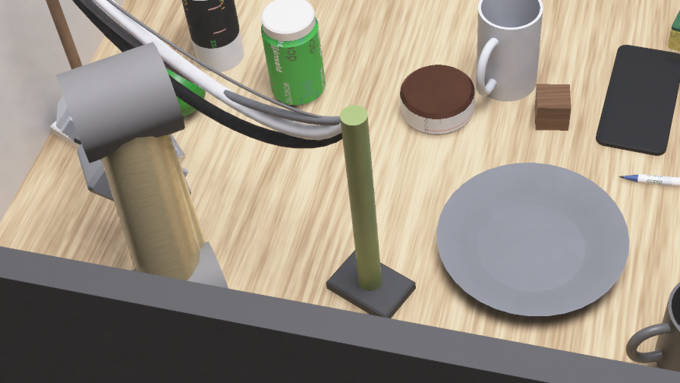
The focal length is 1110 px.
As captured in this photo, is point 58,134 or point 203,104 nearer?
point 203,104

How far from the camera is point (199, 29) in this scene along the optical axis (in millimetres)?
1302

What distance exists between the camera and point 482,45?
1.243m

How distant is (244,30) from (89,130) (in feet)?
2.264

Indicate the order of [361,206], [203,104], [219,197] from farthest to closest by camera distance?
[219,197], [203,104], [361,206]

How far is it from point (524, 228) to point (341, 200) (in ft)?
0.655

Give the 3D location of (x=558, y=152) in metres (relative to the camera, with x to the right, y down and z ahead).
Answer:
(0.243, -0.043, 1.233)

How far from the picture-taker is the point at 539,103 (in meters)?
1.231

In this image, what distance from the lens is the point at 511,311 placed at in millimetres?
1080

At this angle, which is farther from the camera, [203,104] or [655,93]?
[655,93]

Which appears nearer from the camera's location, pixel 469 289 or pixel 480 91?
pixel 469 289

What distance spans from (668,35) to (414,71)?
0.317 meters

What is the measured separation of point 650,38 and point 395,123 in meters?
0.331

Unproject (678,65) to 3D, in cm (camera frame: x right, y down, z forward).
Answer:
(39.4, -14.6, 129.0)

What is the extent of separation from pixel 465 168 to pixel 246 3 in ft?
1.290

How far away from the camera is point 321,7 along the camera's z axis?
141.4 centimetres

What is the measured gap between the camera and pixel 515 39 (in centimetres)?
121.0

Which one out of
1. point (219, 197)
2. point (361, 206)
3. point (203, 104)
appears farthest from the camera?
point (219, 197)

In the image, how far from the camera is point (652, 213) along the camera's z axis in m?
1.171

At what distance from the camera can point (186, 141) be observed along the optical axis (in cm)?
128.7

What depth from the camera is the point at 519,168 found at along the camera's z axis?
119.4cm

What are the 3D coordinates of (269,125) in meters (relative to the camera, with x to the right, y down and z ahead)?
(-0.065, -0.061, 1.024)

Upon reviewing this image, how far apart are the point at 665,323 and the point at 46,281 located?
1.974ft
